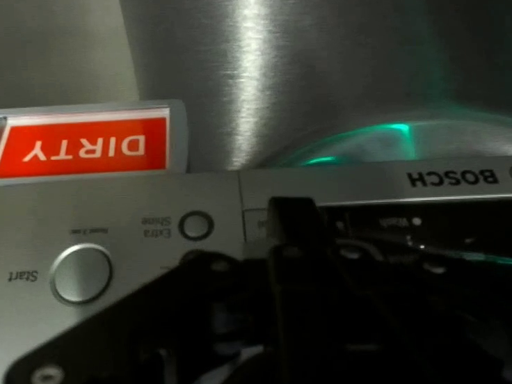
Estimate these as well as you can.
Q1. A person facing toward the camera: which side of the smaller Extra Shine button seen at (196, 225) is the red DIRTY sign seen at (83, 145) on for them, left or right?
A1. right

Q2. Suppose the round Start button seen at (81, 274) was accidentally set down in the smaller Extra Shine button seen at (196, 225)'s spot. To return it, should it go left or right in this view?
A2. left

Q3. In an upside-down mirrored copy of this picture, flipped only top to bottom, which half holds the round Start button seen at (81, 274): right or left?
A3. left

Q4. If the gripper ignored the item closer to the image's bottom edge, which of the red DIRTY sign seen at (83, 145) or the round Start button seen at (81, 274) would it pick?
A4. the red DIRTY sign

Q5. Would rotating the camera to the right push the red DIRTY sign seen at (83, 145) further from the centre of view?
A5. yes

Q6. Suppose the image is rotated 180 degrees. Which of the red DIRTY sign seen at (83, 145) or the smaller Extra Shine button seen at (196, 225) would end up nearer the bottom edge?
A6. the red DIRTY sign

